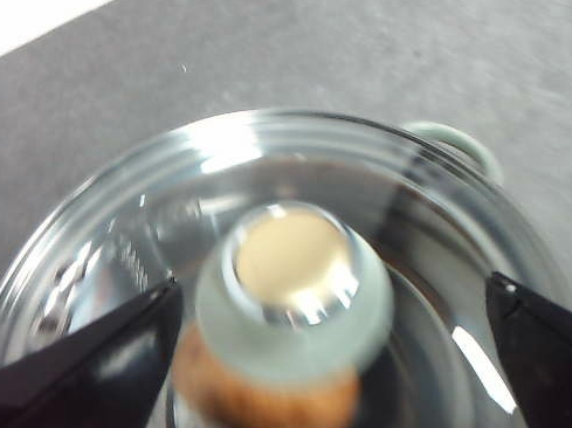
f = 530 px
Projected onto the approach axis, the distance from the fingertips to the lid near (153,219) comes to 12.4 centimeters.
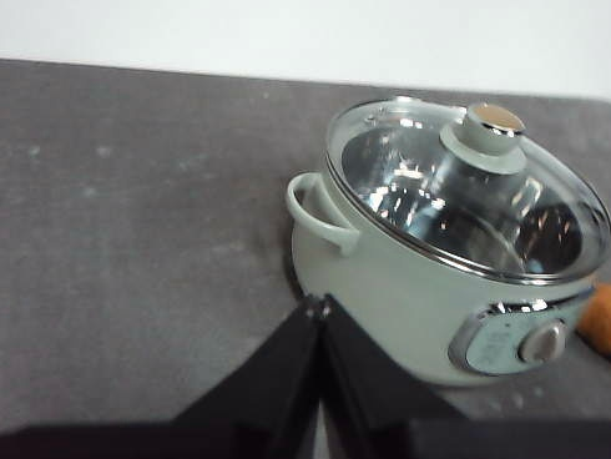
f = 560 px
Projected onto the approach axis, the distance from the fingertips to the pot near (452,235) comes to 39.7 centimeters.
